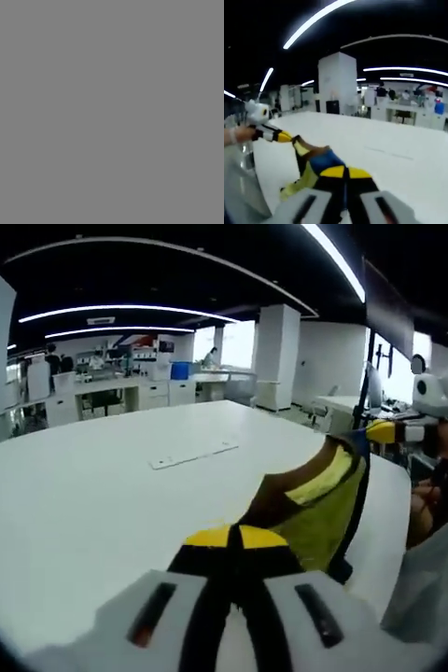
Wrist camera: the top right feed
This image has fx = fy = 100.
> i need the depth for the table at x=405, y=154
39.8cm
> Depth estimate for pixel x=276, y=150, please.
52.5cm
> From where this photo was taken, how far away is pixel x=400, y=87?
514.2cm
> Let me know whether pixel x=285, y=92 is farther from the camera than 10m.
no
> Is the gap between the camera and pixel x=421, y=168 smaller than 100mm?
no
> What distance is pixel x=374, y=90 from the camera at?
250.6cm
